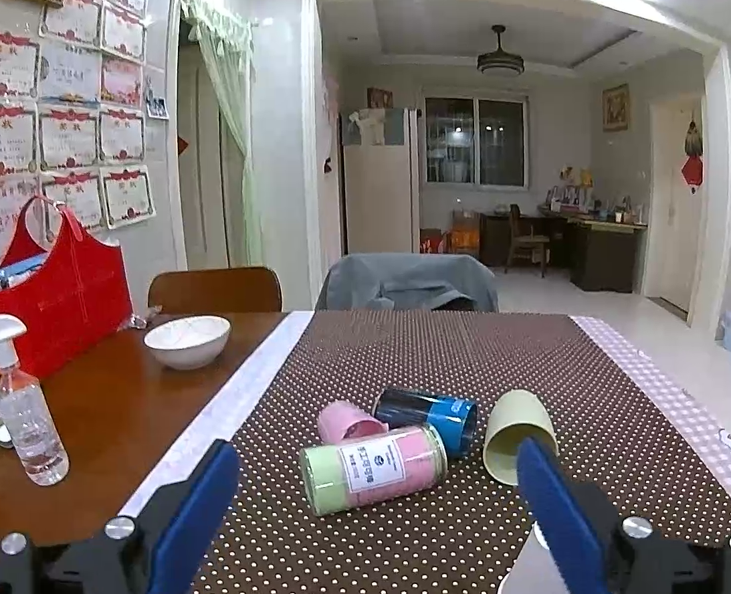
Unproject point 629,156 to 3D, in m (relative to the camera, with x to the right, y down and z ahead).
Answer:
(2.829, -1.599, 3.621)

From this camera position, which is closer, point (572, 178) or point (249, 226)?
point (249, 226)

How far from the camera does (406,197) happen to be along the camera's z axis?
392.0 centimetres

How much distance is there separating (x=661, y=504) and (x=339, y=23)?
3.95 metres

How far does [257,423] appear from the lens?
1.697 feet

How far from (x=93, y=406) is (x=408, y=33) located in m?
4.31

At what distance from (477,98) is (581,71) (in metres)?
1.39

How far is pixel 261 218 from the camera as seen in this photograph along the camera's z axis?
248.4 centimetres

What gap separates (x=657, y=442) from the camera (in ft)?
1.35

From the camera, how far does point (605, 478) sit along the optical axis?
14.49 inches

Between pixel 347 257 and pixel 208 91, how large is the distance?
176.4 cm

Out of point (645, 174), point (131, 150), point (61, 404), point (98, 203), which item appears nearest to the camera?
point (61, 404)

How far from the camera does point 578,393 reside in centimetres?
55.4

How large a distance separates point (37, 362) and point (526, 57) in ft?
17.08

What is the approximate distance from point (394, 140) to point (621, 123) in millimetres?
2609

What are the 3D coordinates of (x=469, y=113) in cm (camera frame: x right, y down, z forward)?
(129.0, -233.9, 472.8)

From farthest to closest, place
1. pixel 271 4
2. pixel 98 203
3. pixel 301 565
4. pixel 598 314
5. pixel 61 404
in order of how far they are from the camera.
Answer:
pixel 598 314 > pixel 271 4 > pixel 98 203 > pixel 61 404 > pixel 301 565

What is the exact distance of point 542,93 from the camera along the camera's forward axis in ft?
14.64

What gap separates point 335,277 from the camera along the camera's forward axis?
118.7cm

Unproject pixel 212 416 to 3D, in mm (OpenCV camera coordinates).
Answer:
(-215, 163, 530)

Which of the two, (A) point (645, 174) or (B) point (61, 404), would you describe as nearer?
(B) point (61, 404)

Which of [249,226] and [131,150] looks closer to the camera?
[131,150]

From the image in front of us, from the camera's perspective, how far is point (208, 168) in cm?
231.4
